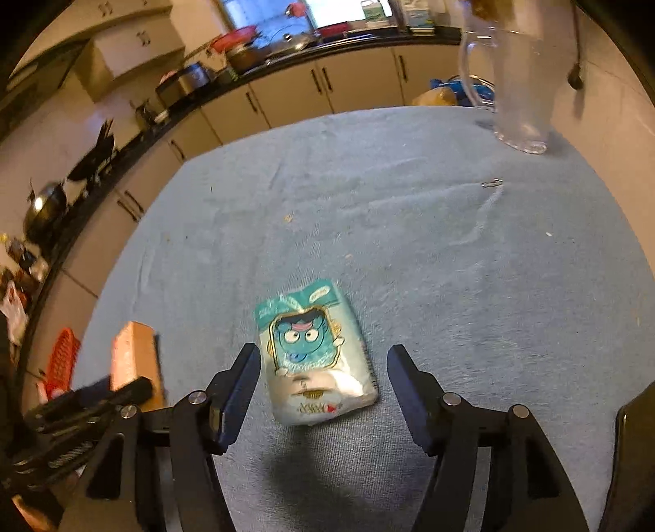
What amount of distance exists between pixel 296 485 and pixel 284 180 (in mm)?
276

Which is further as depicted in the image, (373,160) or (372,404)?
(373,160)

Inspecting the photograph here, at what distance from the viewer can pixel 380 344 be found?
139mm

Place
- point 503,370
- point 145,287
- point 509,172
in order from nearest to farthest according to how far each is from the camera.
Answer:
1. point 503,370
2. point 509,172
3. point 145,287

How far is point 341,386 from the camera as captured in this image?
116mm

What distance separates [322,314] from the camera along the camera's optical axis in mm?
140

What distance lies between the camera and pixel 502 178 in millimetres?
177

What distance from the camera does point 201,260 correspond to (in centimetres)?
22.9

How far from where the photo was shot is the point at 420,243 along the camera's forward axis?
167 millimetres

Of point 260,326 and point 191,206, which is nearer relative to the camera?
point 260,326

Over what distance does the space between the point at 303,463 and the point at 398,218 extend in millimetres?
180

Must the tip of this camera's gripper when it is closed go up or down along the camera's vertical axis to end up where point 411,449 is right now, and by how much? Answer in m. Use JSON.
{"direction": "down", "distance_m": 0.050}

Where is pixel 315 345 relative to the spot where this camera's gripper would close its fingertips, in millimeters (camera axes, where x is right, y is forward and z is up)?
(-5, 1, 3)

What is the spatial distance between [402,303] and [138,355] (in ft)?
0.680

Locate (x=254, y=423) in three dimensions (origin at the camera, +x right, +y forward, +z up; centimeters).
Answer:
(-4.2, 13.2, -8.7)

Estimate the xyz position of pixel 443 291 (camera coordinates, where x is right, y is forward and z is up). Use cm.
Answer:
(7.6, 14.3, -0.6)

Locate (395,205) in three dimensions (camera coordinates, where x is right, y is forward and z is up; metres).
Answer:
(0.060, 0.193, 0.063)

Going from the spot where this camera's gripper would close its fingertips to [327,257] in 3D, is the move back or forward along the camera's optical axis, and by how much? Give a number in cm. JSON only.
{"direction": "forward", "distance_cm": 5.5}

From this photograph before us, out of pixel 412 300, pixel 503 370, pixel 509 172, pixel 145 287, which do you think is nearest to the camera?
pixel 503 370

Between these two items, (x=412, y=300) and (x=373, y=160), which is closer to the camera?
(x=412, y=300)

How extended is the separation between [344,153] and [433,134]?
113 millimetres

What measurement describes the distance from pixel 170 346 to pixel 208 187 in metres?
0.237

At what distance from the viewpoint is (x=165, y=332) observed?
0.632ft

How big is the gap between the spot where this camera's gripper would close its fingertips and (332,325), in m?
0.014

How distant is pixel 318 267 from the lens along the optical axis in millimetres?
181

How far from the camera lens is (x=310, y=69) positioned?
0.878m

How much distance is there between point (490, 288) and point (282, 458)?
163 mm
